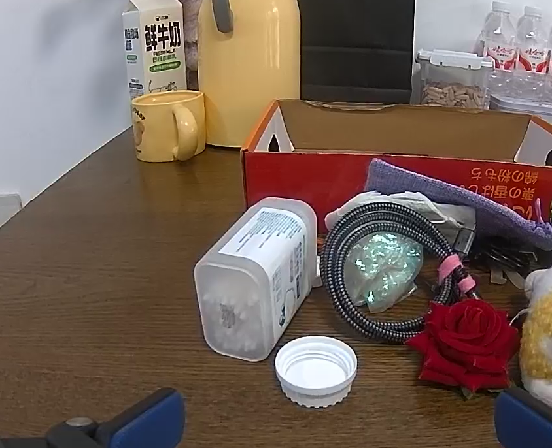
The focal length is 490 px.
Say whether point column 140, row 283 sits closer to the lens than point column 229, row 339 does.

Nope

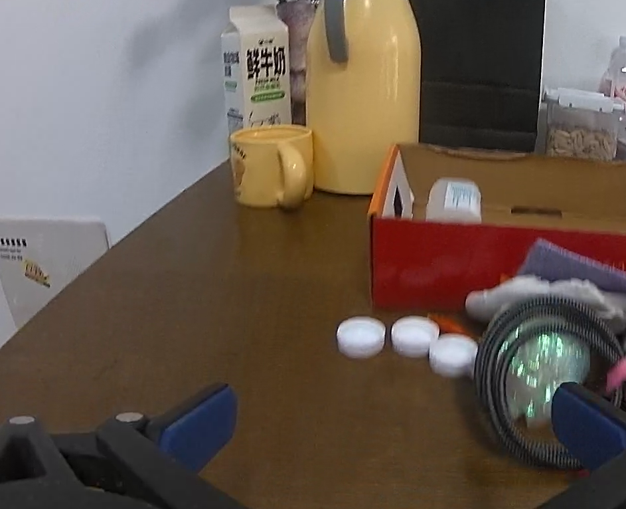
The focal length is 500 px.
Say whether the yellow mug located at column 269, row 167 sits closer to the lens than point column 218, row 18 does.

Yep

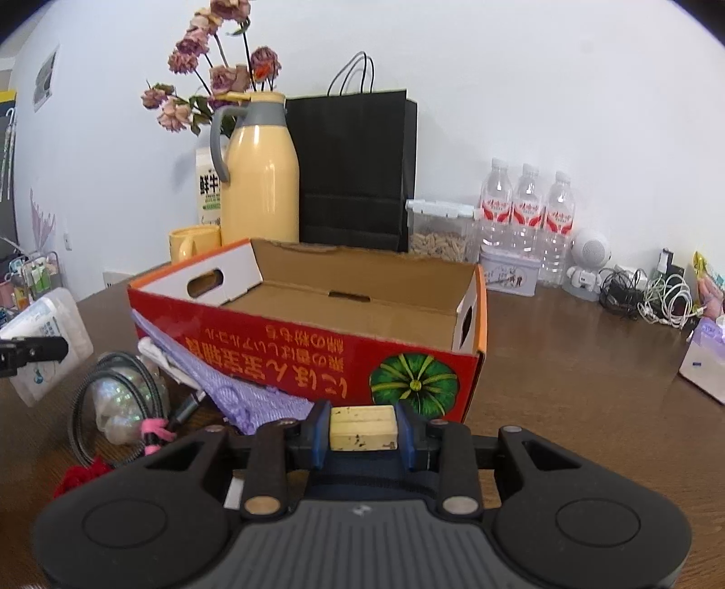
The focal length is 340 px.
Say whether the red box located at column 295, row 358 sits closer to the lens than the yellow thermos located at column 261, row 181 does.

Yep

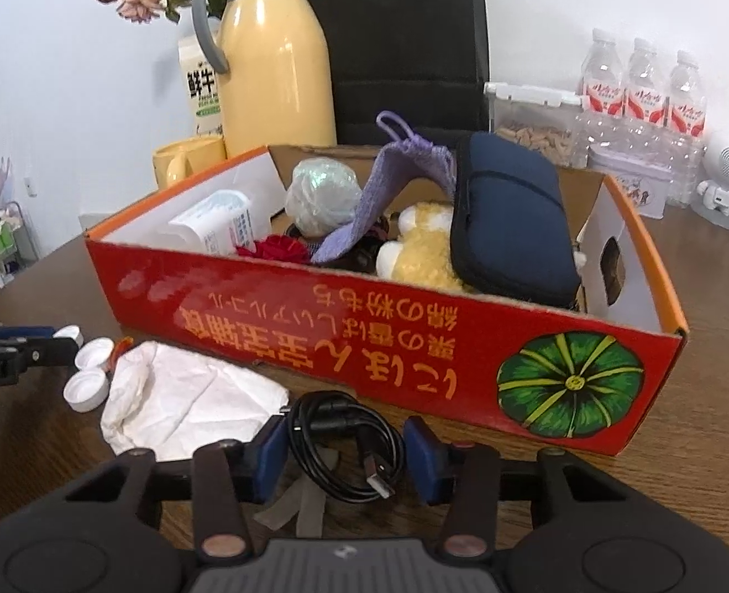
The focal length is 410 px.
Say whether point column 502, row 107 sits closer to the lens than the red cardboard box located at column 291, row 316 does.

Nope

